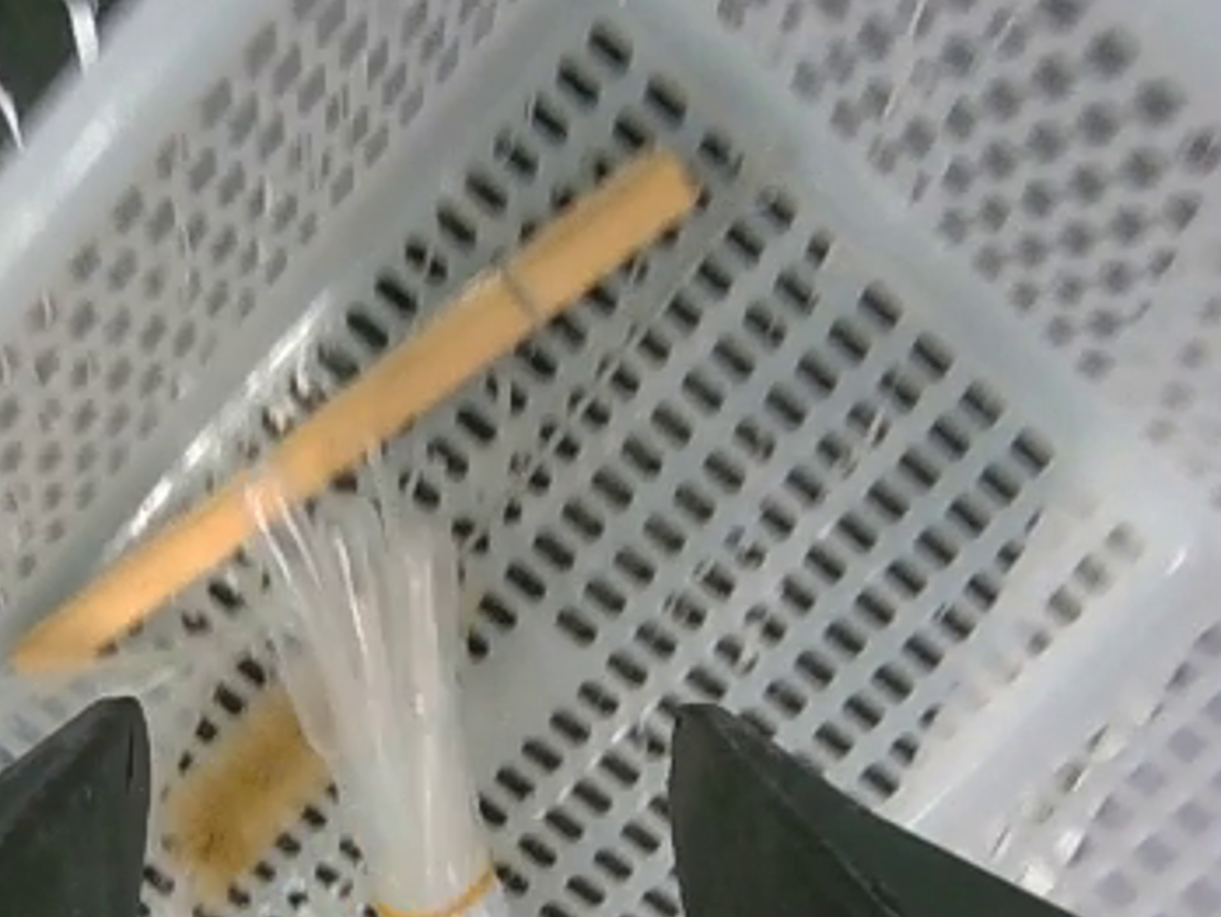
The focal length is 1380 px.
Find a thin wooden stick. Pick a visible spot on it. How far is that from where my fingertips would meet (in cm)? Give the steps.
Where the fingertips would meet: at (406, 733), depth ≈ 14.9 cm
Thin wooden stick: at (593, 239), depth ≈ 26.7 cm
Ahead = object depth − fingertip depth = 26.7 − 14.9 = 11.8 cm
Right of the fingertips ≈ 3.5 cm
Down from the fingertips ≈ -8.1 cm
Distance = √(ahead² + right² + down²) = √(11.8² + 3.5² + (-8.1)²) = 14.7 cm
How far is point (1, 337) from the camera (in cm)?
20.4
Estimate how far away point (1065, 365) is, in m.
0.29
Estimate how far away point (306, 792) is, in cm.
32.1
